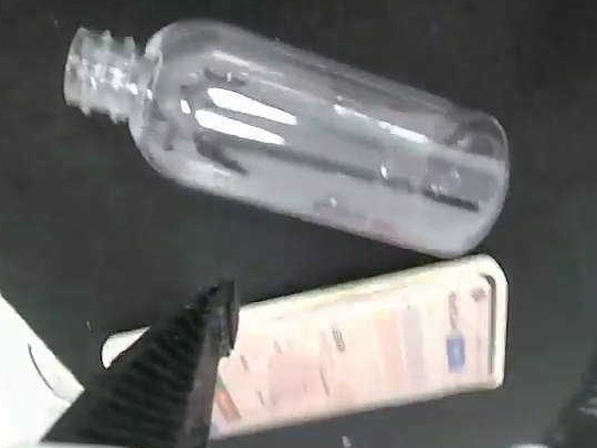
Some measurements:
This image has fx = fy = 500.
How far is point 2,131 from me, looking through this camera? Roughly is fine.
15 cm.
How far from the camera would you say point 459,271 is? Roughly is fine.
19 cm.
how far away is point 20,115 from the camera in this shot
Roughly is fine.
14 cm.
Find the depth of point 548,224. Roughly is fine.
19 cm.
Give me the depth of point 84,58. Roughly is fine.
14 cm.
